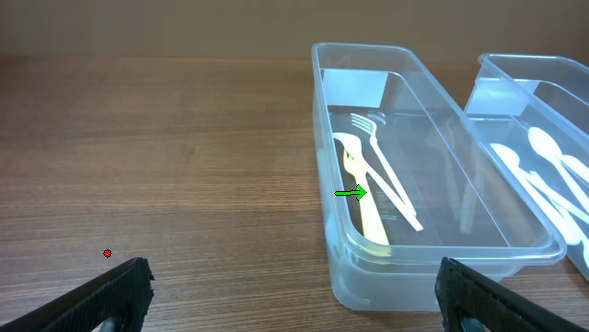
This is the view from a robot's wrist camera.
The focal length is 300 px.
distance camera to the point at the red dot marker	256 millimetres.
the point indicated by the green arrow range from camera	320 millimetres.
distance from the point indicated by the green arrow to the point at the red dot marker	249 millimetres.
